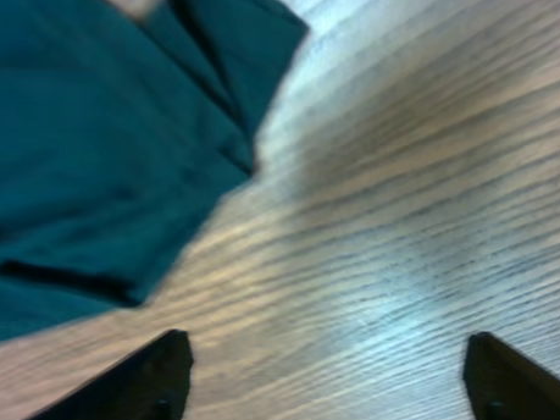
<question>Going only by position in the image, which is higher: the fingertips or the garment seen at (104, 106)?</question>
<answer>the garment seen at (104, 106)</answer>
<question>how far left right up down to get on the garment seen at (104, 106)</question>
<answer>left 9.7 cm, up 4.0 cm</answer>
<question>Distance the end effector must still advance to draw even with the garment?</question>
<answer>10.1 cm</answer>
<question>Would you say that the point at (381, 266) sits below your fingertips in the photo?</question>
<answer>no</answer>
